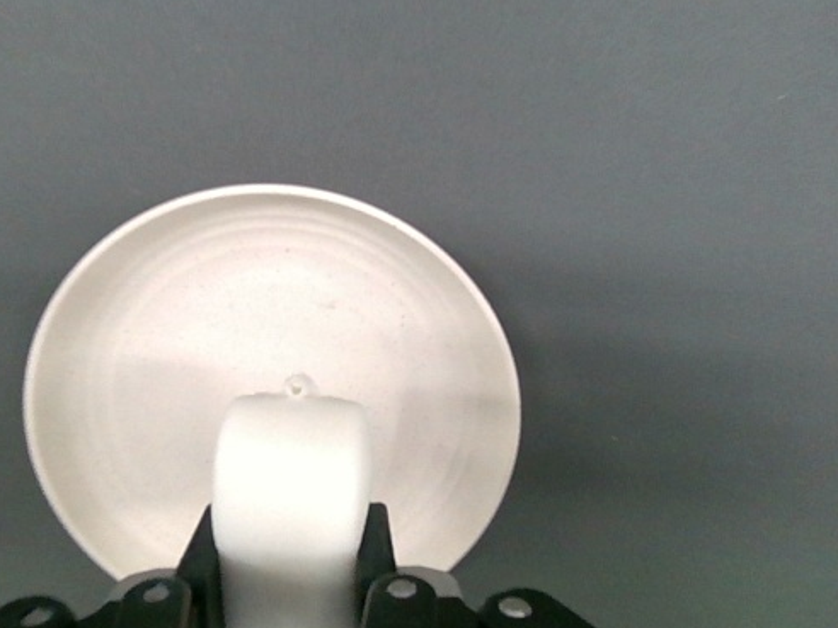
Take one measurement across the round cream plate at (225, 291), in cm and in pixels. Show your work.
True size ≈ 19.6 cm
Opposite edges: (25, 386), (515, 371)
Size in pixels = √((515 - 25)² + (386 - 371)²) = 490 px
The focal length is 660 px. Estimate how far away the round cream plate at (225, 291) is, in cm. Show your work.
Distance = focal length · true size / size in pixels = 660 · 19.6 / 490 = 26.4 cm
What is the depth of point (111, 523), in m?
0.29
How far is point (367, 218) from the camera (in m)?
0.25
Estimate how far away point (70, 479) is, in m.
0.28
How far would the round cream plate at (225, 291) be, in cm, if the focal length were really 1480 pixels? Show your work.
Distance = focal length · true size / size in pixels = 1480 · 19.6 / 490 = 59.2 cm
